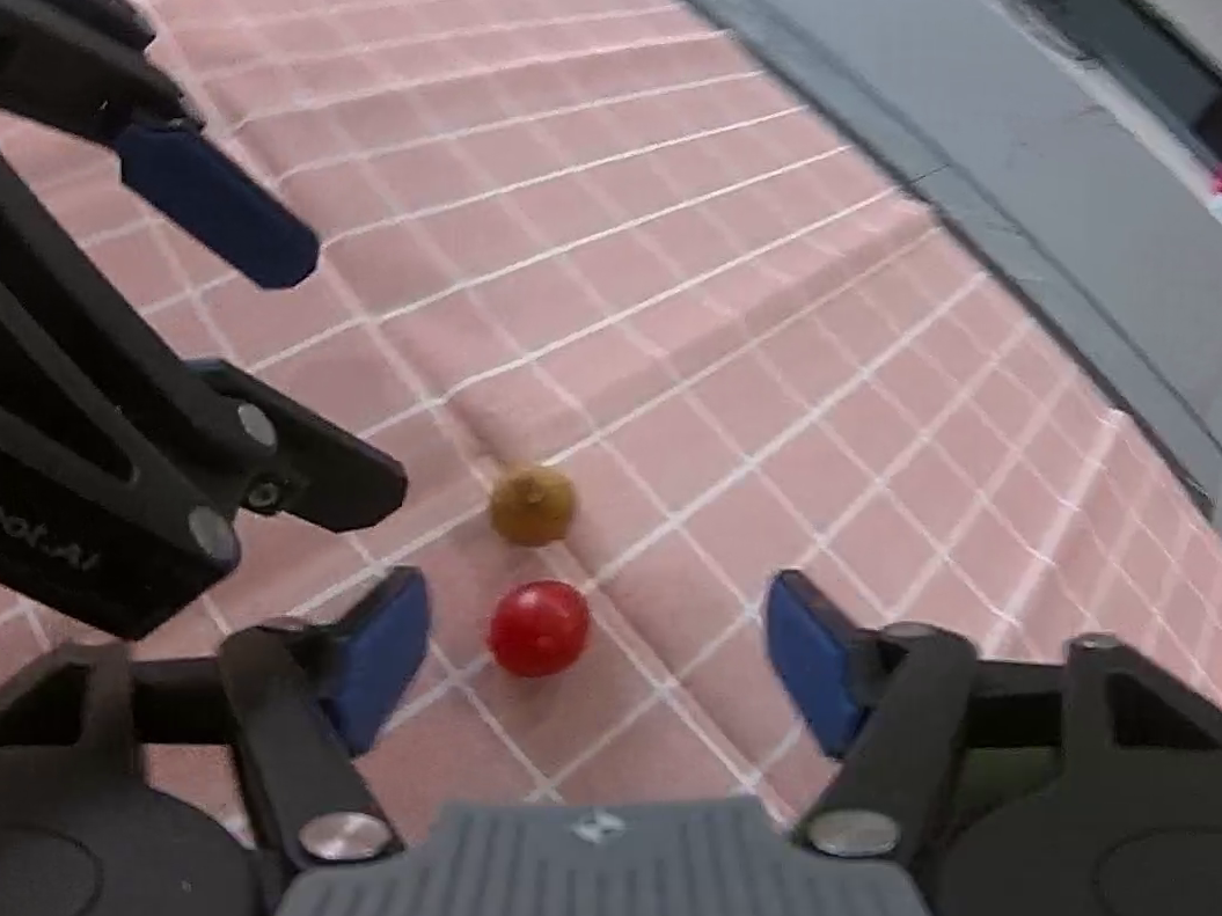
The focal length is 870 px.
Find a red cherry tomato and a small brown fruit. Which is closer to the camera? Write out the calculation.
Red cherry tomato: at (541, 621), depth ≈ 22.2 cm
Small brown fruit: at (534, 500), depth ≈ 24.5 cm
Depths: 22.2 < 24.5
Closer: red cherry tomato
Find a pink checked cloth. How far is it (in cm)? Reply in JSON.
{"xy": [605, 255], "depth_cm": 35.5}
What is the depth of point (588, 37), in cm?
47.1
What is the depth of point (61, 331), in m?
0.092
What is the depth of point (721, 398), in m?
0.327
